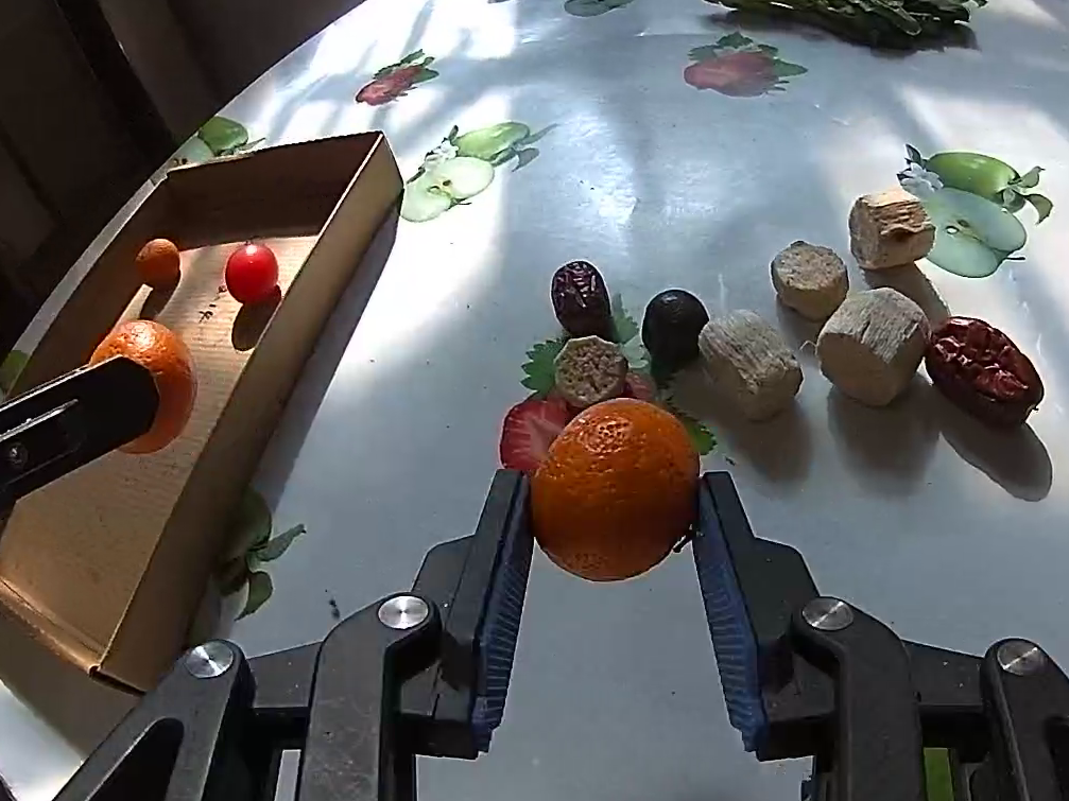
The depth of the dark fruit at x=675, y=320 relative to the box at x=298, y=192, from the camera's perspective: closer.
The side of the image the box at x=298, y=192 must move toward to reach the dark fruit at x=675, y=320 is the right.
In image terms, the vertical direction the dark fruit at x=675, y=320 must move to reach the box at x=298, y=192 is up.
